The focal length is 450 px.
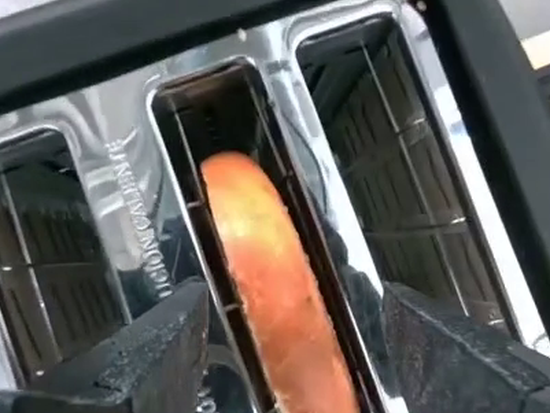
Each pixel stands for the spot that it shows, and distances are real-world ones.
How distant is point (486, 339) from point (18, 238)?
0.411ft

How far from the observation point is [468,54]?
12.5 centimetres

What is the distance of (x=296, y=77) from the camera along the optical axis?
0.408ft

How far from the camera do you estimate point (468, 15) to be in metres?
0.124

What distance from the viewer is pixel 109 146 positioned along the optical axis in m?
0.119

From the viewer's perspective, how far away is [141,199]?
11.9 cm

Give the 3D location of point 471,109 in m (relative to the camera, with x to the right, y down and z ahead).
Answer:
(0.055, -0.027, 0.127)

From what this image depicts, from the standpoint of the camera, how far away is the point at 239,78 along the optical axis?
12.6 cm

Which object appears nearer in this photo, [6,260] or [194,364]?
[194,364]

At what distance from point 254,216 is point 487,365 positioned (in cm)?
6.8

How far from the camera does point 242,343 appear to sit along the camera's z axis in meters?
0.118

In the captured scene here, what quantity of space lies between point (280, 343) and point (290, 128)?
58 millimetres

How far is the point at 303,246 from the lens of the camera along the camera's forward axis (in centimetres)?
12.9

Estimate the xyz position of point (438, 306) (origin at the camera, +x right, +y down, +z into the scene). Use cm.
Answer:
(3.0, 1.8, 8.2)

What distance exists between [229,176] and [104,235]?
0.037 m

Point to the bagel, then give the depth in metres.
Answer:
(273, 314), 0.115 metres

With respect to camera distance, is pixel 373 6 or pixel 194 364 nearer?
pixel 194 364
